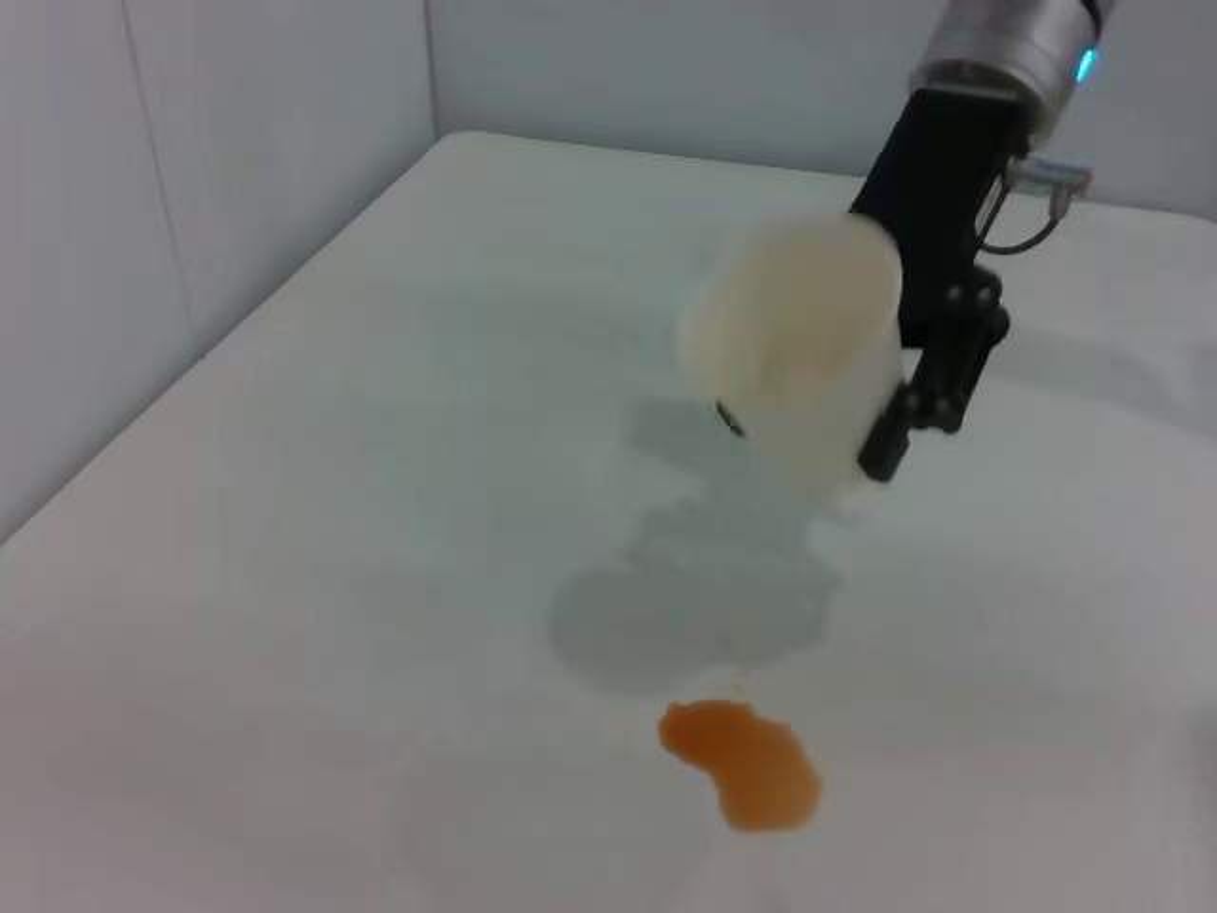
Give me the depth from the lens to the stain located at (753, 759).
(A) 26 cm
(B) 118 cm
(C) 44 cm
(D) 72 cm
(C)
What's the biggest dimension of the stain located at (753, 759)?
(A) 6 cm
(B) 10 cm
(A)
